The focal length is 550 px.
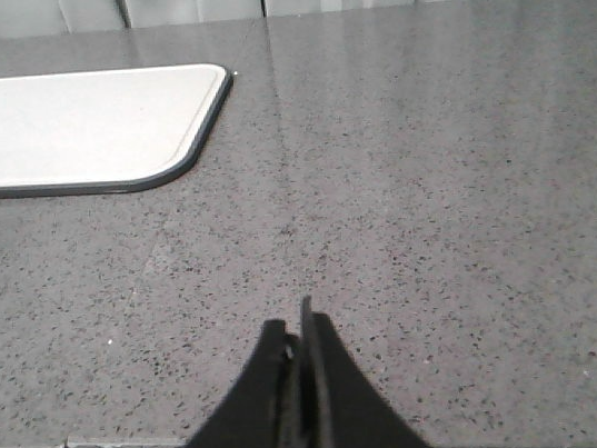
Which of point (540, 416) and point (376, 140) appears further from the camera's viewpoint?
point (376, 140)

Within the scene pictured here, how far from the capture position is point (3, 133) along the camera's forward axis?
0.50m

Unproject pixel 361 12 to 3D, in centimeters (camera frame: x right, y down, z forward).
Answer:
(8.2, -27.4, 70.8)

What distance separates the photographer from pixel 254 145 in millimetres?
443

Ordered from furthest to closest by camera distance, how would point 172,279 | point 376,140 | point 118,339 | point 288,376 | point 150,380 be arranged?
point 376,140 > point 172,279 > point 118,339 > point 150,380 > point 288,376

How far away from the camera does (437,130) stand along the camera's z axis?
0.43 meters

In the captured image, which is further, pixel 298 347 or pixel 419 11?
pixel 419 11

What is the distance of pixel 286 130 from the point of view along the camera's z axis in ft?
1.51

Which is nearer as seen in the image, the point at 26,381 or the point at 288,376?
the point at 288,376

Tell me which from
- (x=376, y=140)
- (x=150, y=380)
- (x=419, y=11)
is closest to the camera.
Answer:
(x=150, y=380)

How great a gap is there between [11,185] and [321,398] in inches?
15.99

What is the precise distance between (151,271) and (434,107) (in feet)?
0.91

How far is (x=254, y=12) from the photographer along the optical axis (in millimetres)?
736

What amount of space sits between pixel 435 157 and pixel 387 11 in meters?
0.37

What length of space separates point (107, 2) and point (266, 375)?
2.521ft

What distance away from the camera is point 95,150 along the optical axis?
1.477 ft

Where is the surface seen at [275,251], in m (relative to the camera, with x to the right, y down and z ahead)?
(-0.014, 0.017, 0.329)

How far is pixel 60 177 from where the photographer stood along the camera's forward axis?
0.42m

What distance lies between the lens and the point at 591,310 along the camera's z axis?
0.27m

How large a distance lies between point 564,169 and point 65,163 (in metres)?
0.37

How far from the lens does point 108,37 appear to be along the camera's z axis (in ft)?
2.40

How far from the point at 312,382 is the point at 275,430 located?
1.6 cm

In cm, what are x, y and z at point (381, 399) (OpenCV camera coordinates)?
(1.2, 2.6, 8.2)
